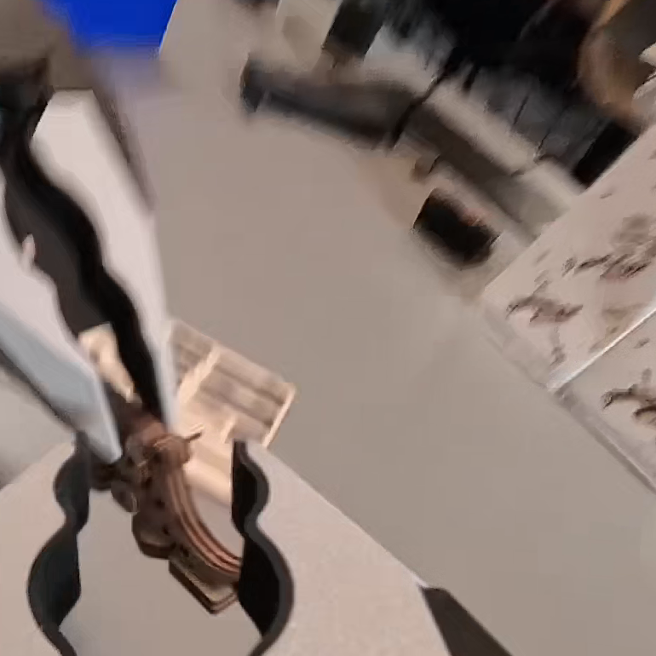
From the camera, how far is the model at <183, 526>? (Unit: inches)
Roughly 7.1 in.
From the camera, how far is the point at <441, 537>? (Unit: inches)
Roughly 13.6 in.
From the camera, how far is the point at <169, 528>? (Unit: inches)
Roughly 7.3 in.
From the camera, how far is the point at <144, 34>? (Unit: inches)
Roughly 25.2 in.
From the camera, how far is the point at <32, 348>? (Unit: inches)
Roughly 6.9 in.
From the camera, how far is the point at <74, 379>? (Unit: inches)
Roughly 7.1 in.
